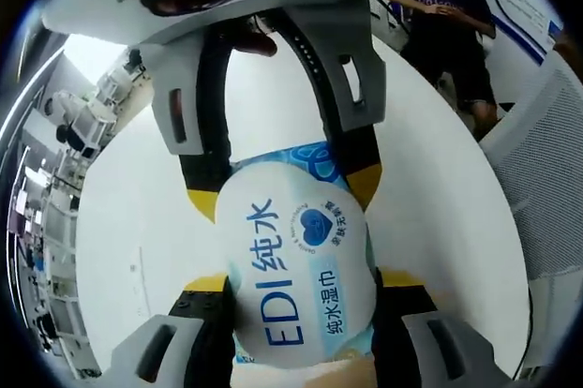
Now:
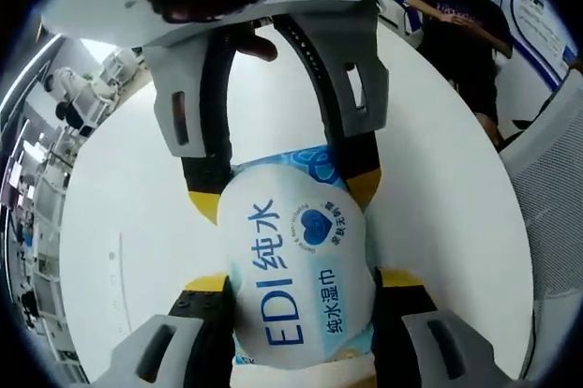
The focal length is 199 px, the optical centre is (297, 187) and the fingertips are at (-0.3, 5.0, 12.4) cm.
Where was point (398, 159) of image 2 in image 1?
[395, 157]
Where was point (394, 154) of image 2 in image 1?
[390, 150]
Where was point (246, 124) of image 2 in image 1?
[245, 125]
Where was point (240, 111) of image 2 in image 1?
[239, 114]
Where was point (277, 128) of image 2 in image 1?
[276, 128]
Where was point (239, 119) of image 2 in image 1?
[238, 121]
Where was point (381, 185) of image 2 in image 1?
[381, 182]
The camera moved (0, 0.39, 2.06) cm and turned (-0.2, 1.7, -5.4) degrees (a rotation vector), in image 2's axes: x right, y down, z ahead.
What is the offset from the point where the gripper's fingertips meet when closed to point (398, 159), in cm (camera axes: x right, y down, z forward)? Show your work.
In image 1: (395, 157)
Lens distortion: small
With the camera's turn undone = (395, 157) rotated by (0.2, -1.7, 5.4) degrees = (390, 166)
Parallax in x = 390 - 398 = -8 px, too small to triangulate
Depth: about 18.6 cm
Right of the camera: about 10.5 cm
Down from the camera: about -2.8 cm
Offset = (right, down, depth) - fingertips = (10.5, -2.8, 18.6) - (-0.3, 5.0, 12.4) = (10.8, -7.8, 6.2) cm
If I closed now, would that point be between the fingertips? no
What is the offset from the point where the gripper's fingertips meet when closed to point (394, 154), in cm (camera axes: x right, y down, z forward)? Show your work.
In image 1: (390, 150)
Lens distortion: small
With the camera's turn undone = (390, 150) rotated by (0.2, -1.7, 5.4) degrees = (386, 158)
Parallax in x = 386 - 394 = -8 px, too small to triangulate
Depth: about 18.9 cm
Right of the camera: about 10.1 cm
Down from the camera: about -3.4 cm
Offset = (right, down, depth) - fingertips = (10.1, -3.4, 18.9) - (-0.3, 5.0, 12.4) = (10.4, -8.4, 6.5) cm
If I closed now, would that point be between the fingertips? no
